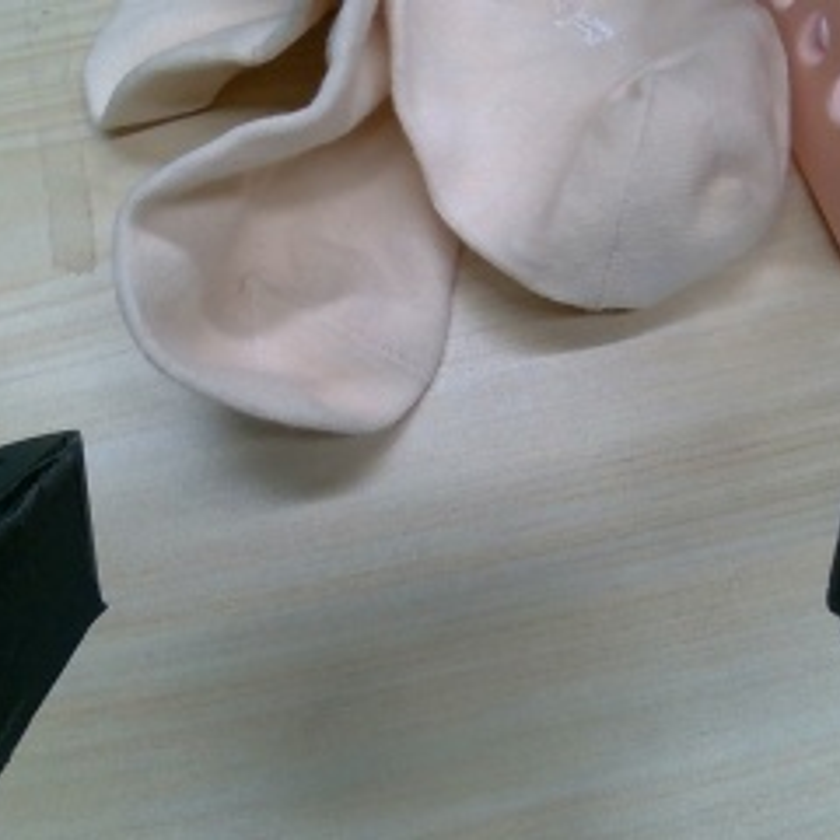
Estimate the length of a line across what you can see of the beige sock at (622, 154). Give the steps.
Actual size ≈ 7.7 cm
Endpoints: (418, 154), (785, 154)
Apparent size = 785 - 418 = 367 px
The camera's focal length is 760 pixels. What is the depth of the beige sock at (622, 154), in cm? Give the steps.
Depth = focal length × actual size / apparent size = 760 × 7.7 / 367 = 15.9 cm
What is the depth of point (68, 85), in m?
0.180
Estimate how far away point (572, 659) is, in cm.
13.8
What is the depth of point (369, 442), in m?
0.151
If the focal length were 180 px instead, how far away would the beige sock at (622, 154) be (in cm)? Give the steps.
Depth = focal length × actual size / apparent size = 180 × 7.7 / 367 = 3.8 cm
